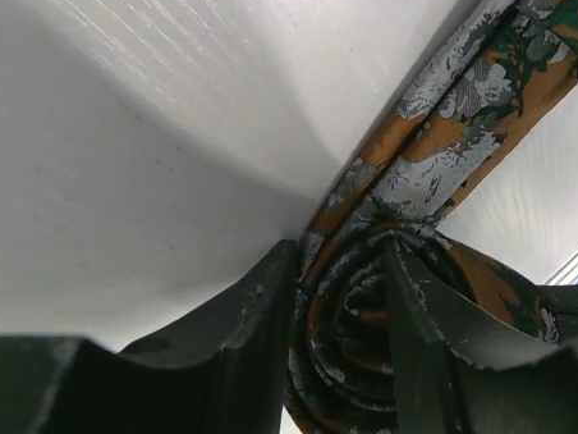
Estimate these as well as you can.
Operator: How far in the gripper's pointing direction does the unrolled length @ (x=507, y=49) lie beyond the fingertips? A rough figure will do. Don't use digits.
Robot: Three centimetres.
Operator: In which lateral direction, left or right, does the unrolled length @ (x=507, y=49) sit relative to the gripper?
Robot: Right.
Operator: Estimate the distance from the fingertips to the coil @ (x=347, y=356). A rough figure will do. Don't use digits.
Robot: Three centimetres.
